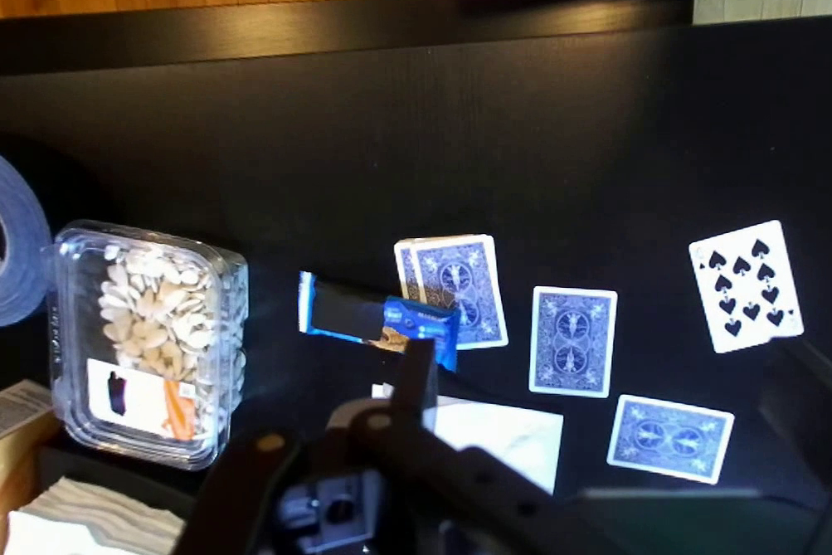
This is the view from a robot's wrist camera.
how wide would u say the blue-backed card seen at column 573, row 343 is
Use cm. 6.4cm
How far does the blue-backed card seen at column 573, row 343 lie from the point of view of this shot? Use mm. 482mm
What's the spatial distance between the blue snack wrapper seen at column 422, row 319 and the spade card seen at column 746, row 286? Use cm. 24.5cm
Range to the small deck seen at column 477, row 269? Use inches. 18.6in
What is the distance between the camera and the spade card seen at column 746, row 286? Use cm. 44.8cm
